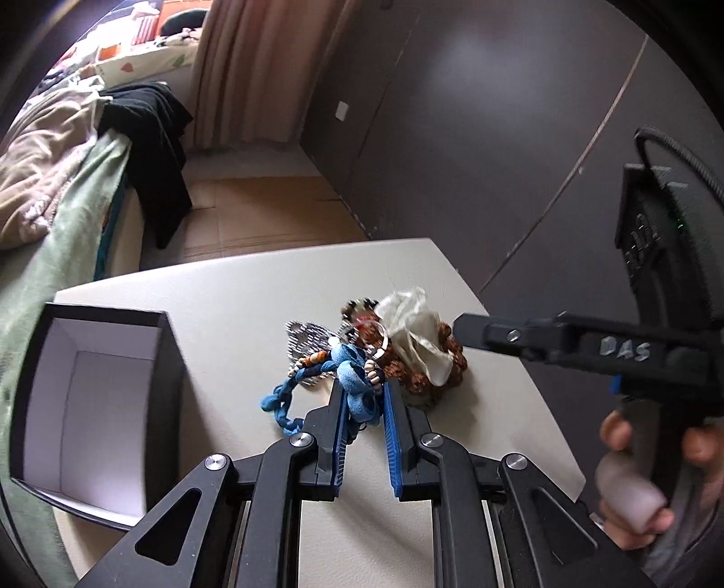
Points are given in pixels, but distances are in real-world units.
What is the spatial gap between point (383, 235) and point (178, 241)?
2.435 ft

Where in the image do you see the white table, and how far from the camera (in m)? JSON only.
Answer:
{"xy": [254, 298], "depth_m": 0.217}

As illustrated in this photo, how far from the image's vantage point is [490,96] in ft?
1.63

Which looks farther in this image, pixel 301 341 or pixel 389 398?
pixel 301 341

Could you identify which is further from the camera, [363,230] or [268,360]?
[363,230]

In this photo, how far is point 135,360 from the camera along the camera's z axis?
0.477 feet

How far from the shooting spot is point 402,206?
2.887 ft

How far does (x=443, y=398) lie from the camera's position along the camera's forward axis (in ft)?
0.71

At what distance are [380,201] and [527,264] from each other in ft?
1.97

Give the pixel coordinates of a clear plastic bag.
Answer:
(416, 329)

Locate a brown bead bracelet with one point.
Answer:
(459, 364)

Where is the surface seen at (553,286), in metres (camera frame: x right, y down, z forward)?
(0.421, -0.063, 0.515)

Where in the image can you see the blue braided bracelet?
[357,384]

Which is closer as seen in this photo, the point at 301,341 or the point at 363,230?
the point at 301,341

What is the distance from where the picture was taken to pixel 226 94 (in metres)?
0.92

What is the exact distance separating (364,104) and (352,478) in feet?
4.04

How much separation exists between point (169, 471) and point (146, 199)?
806 millimetres

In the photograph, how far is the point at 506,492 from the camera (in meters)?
0.06

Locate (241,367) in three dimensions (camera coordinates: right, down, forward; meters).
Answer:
(-0.086, 0.037, 0.180)

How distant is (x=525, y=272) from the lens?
1.873 ft

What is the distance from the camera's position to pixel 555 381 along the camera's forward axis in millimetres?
539
